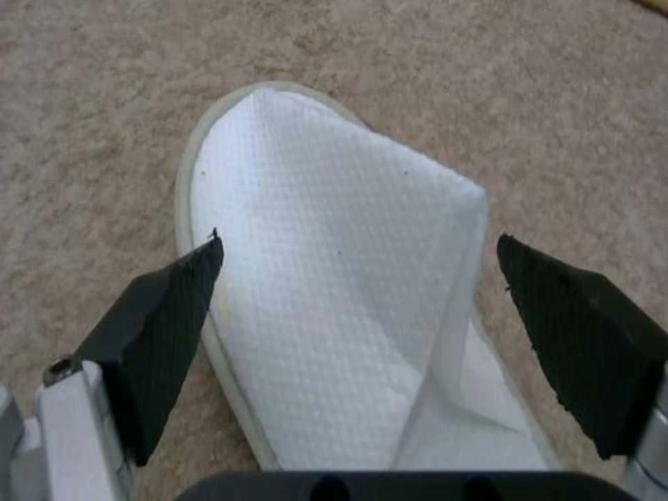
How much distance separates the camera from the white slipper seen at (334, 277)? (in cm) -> 12.9 centimetres
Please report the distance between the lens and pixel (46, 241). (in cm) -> 15.1 centimetres
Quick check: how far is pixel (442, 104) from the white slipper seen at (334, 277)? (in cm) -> 13.4 centimetres
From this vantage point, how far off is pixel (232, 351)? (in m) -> 0.134 metres
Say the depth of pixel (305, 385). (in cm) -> 12.4 centimetres
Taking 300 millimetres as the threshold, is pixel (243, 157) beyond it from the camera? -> nope
